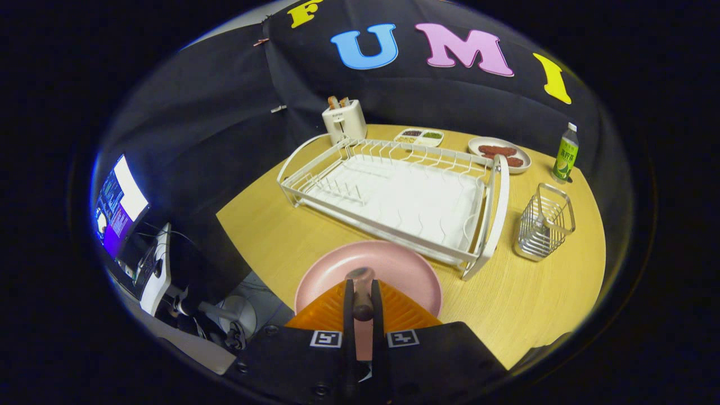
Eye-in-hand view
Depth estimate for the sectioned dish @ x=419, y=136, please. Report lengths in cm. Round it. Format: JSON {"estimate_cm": 57}
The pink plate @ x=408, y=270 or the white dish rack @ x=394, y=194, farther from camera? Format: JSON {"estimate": "white dish rack"}
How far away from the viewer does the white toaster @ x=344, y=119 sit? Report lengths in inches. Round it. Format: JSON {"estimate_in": 20}
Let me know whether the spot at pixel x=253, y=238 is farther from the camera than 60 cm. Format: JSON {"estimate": false}
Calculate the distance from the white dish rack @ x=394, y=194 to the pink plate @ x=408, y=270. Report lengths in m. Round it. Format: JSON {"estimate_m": 0.19}
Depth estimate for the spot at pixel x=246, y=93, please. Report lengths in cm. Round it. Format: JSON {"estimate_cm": 62}
